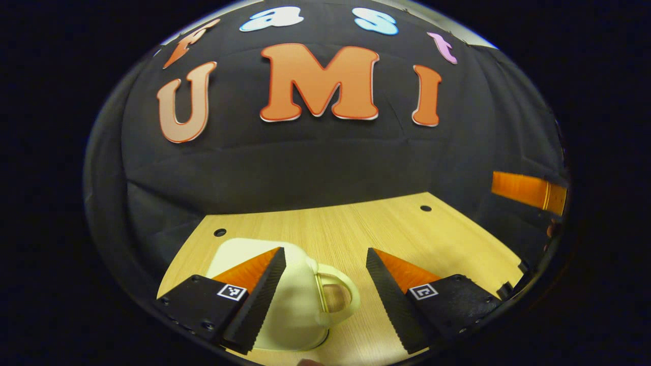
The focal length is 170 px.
Work out which of the spot at pixel (x=220, y=123) and the spot at pixel (x=406, y=140) is closer to the camera.
spot at pixel (x=220, y=123)
Which of the spot at pixel (x=239, y=286) or the spot at pixel (x=291, y=154) is the shorter distance from the camera?
spot at pixel (x=239, y=286)
the depth at the spot at pixel (x=242, y=110) (cm)? No need to be exact.
42
The spot at pixel (x=239, y=286) and the spot at pixel (x=220, y=123): distance (cm)? No need to be exact.
56
So how far away from us is the spot at pixel (x=335, y=196) in this picture (cm)? No need to be exact.
67
